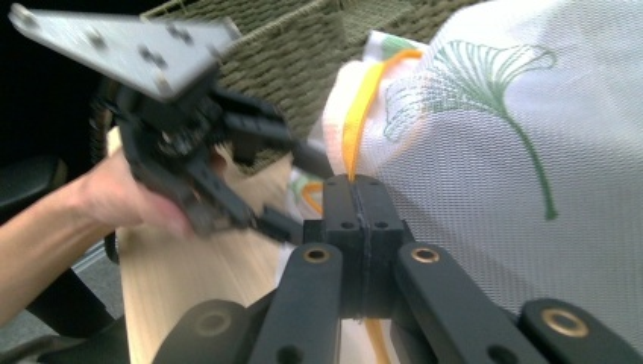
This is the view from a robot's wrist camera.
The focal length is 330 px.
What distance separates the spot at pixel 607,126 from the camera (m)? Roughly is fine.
That's 0.09m.

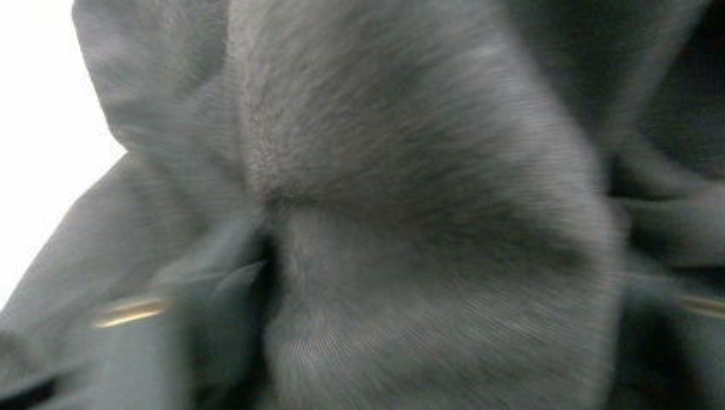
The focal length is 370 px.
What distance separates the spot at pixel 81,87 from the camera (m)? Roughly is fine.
That's 0.23m.

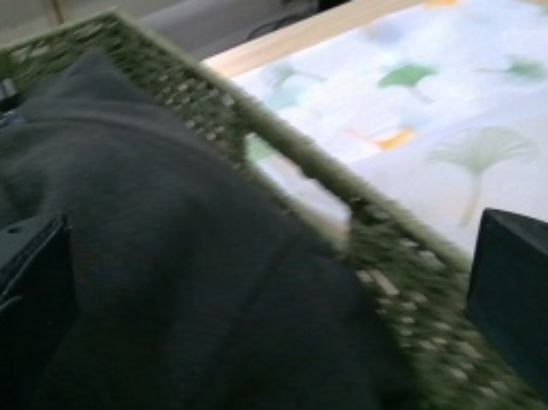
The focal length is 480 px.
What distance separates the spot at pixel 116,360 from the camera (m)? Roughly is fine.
That's 0.13m.

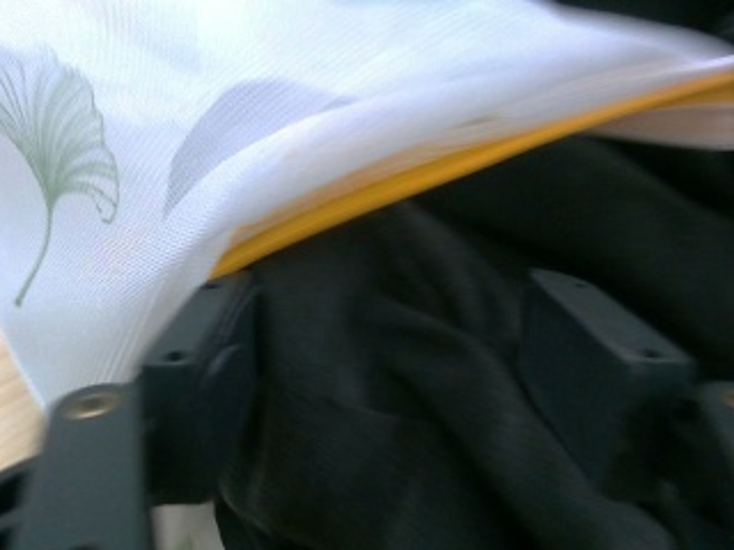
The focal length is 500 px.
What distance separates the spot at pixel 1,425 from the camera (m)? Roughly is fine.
That's 0.19m.

